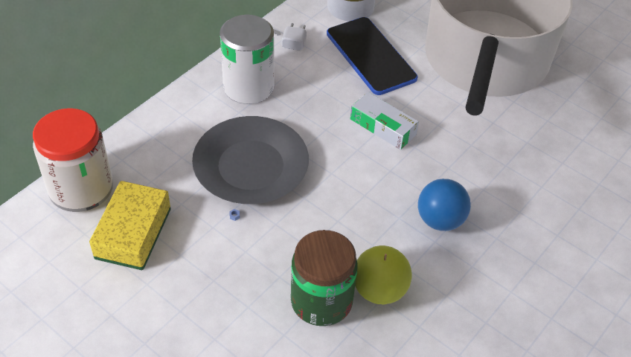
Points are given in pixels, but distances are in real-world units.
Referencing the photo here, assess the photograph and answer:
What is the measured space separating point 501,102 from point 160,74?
80.6 centimetres

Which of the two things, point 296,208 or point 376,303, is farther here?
point 296,208

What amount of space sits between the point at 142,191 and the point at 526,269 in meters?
0.492

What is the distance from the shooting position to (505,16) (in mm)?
1384

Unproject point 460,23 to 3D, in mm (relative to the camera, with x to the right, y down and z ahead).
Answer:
(201, -215, 1200)

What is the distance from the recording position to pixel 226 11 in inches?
73.49

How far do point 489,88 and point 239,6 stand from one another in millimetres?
799

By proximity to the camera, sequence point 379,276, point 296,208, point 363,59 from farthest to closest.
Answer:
point 363,59
point 296,208
point 379,276

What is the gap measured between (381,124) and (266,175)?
17.6 centimetres

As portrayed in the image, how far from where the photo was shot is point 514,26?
1.370 metres

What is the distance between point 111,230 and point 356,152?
0.351m

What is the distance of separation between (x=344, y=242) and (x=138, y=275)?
266 millimetres

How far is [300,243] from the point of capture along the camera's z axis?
971 millimetres

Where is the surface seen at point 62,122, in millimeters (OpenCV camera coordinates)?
(-309, -69, 1055)

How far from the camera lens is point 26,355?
981 mm

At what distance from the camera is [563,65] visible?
4.340 feet

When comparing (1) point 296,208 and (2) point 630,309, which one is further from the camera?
(1) point 296,208

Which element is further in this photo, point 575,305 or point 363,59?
point 363,59

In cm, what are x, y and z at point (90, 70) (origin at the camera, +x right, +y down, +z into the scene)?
(-42.2, -20.3, 162.0)

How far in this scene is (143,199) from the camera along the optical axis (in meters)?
1.081

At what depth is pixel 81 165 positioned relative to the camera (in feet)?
3.423

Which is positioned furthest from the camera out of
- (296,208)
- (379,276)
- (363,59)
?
(363,59)

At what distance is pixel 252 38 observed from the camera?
1172 mm
